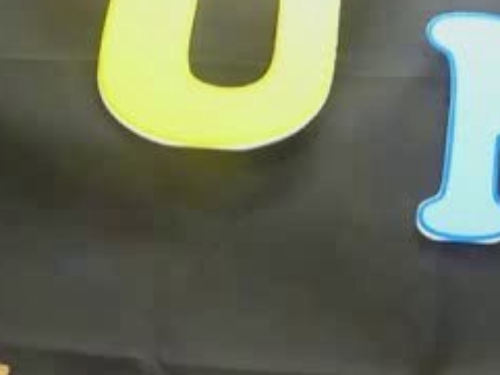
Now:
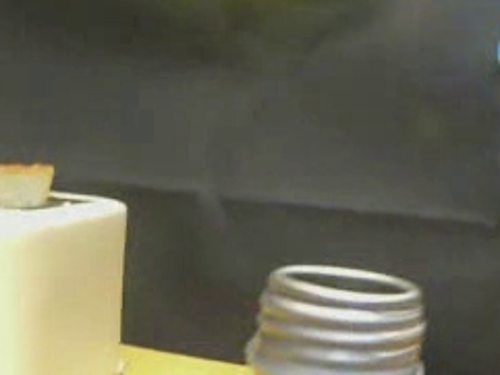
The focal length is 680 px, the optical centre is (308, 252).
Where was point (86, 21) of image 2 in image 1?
[25, 189]
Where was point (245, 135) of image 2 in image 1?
[181, 304]
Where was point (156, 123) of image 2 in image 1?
[97, 291]
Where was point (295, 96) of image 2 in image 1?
[225, 266]
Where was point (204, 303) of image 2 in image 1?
out of view
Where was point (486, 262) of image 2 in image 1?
out of view
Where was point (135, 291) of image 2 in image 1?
out of view
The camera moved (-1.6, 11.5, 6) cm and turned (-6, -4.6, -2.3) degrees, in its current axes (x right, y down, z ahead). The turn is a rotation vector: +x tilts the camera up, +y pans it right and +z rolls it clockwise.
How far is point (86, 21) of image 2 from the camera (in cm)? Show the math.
Match in image 1: (25, 189)
Lens distortion: too large to triangulate
Depth by eye ~ 65.5 cm
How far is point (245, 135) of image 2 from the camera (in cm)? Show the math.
Match in image 1: (181, 304)
Lens distortion: too large to triangulate
Depth by eye ~ 65.3 cm
